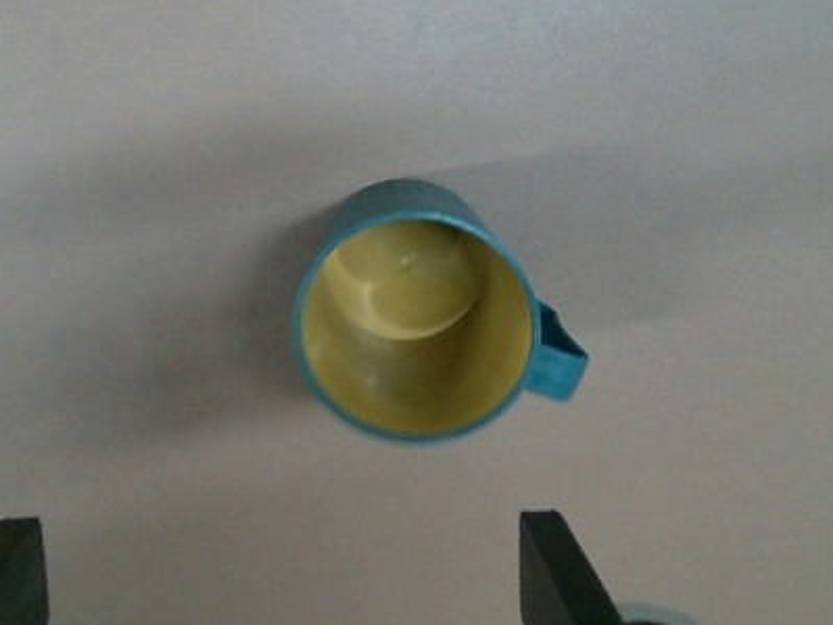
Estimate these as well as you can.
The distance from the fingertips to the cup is 21 centimetres.
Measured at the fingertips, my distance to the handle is 16 centimetres.
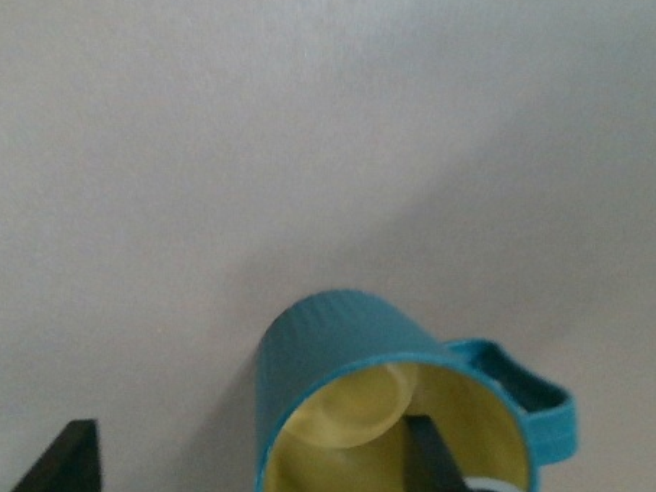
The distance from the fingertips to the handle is 10 centimetres.
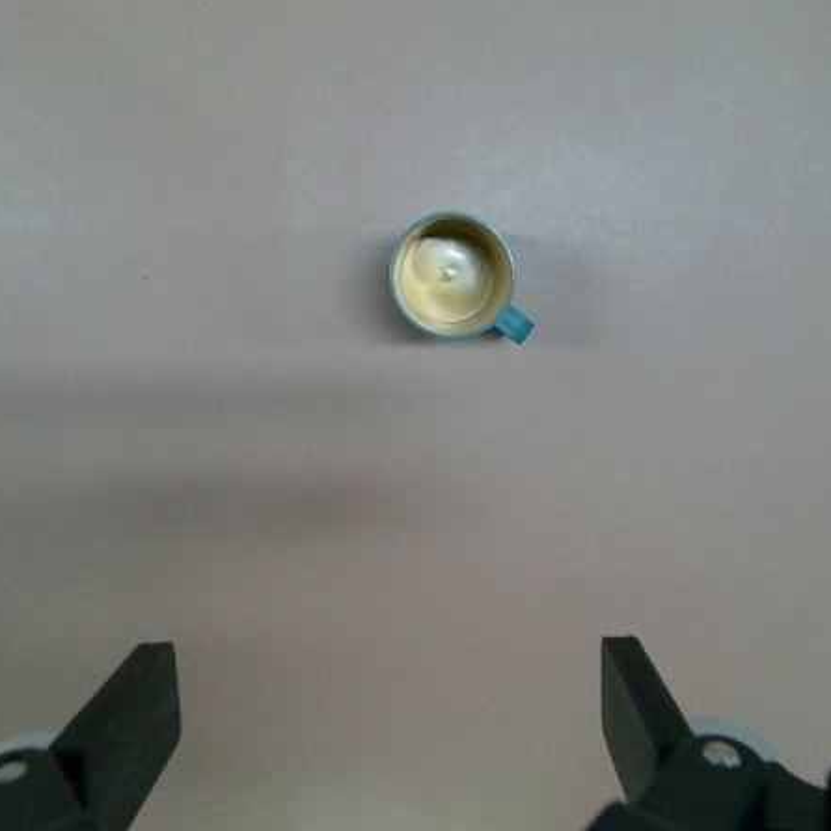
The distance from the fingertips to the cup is 43 centimetres.
